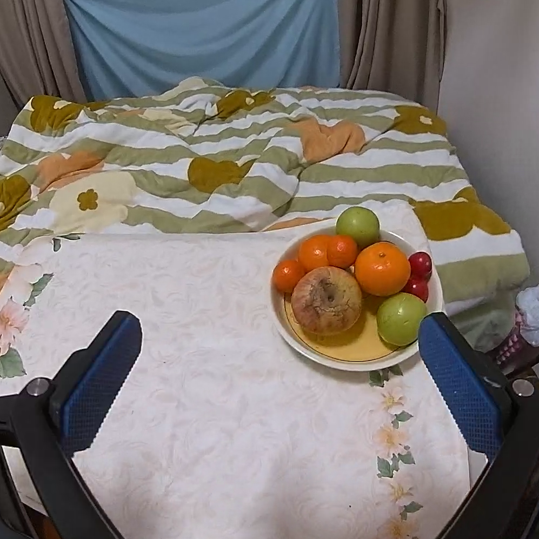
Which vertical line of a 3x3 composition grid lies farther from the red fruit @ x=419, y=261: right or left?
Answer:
left
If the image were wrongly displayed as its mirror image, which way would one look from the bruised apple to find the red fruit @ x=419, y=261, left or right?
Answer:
left
